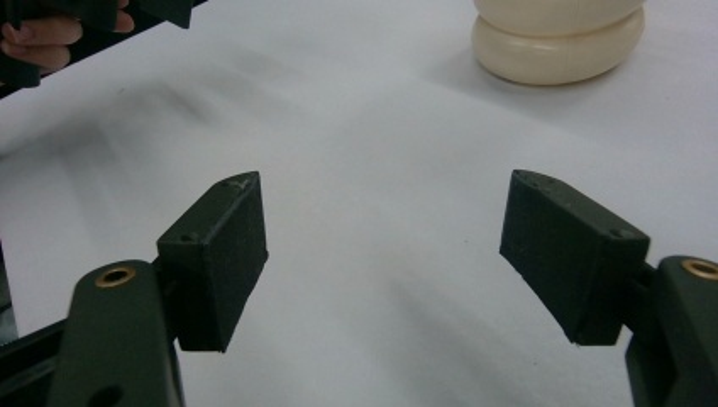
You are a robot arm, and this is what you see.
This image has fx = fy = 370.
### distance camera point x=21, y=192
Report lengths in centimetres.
28.8 centimetres

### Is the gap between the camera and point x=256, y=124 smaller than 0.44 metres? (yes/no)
Yes

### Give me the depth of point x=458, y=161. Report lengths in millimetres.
208 millimetres

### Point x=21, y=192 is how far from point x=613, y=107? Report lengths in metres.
0.422 metres

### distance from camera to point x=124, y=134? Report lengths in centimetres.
31.3 centimetres

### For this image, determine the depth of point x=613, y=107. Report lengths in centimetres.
21.1 centimetres

